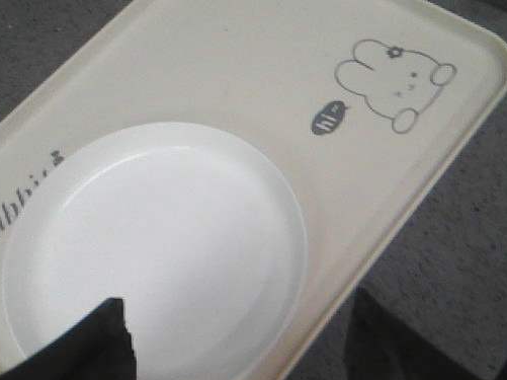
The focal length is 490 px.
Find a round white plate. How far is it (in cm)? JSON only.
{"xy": [173, 218], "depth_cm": 32.2}
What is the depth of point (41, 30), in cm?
40.1
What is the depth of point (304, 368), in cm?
28.2
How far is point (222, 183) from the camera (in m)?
0.33
